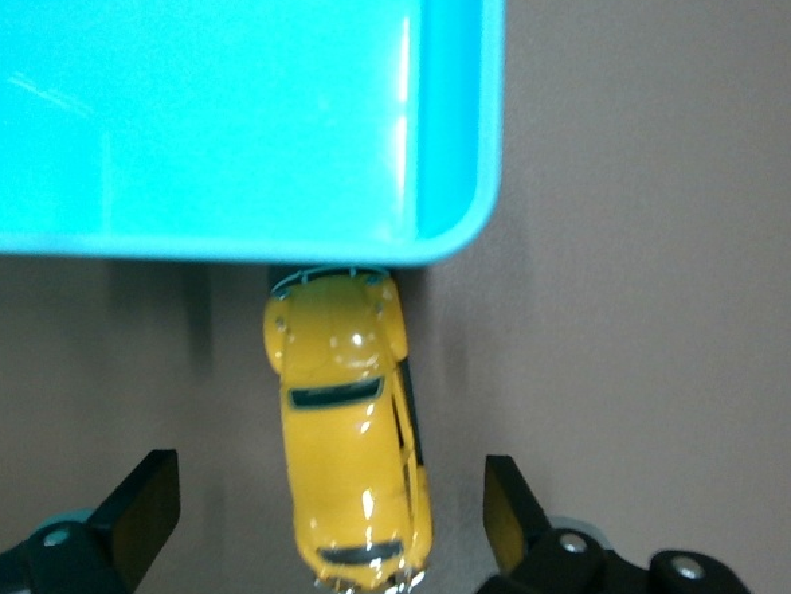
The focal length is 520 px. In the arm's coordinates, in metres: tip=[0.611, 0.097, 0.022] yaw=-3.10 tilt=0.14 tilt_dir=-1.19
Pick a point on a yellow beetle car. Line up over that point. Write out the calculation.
Yellow beetle car: pixel (332, 321)
Going straight down, the gripper lands at: (332, 483)
Offset right in the picture ≈ 0.000 m
Offset up in the picture ≈ 0.051 m
Picture right, in the arm's axes = (cos(yaw), sin(yaw)) = (cos(-3.10), sin(-3.10)) = (-0.999, -0.042)
Picture up, in the arm's axes = (-sin(yaw), cos(yaw)) = (0.042, -0.999)
Move = offset right × picture right + offset up × picture up = 0.000 × (-0.999, -0.042) + 0.051 × (0.042, -0.999) = (0.002, -0.051) m
Target = tip + move = (0.611, 0.097) + (0.002, -0.051) = (0.613, 0.046) m
Distance to move = √(0.002² + (-0.051)²) = 0.051 m
Lined up to begin with (within 0.02 m)? 0.051 ≥ 0.02, so no
